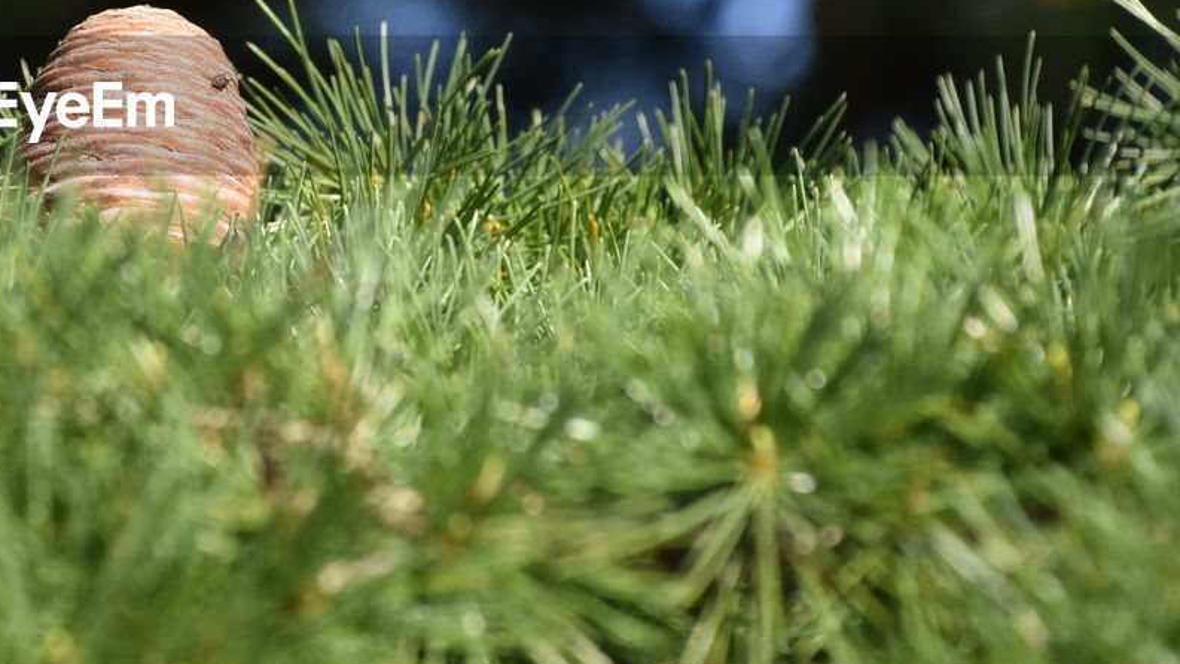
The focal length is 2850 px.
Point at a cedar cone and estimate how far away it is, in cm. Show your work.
Position in the image: (158, 149)
Edge pixels: (69, 33), (235, 228)
Size in the image = √((235 - 69)² + (228 - 33)²) = 256 px
True size ≈ 5.4 cm
Depth = focal length · true size / size in the image = 2850 · 5.4 / 256 = 60.1 cm
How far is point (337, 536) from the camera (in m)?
0.444
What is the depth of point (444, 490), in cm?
44.9
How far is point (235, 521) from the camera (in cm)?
44.8
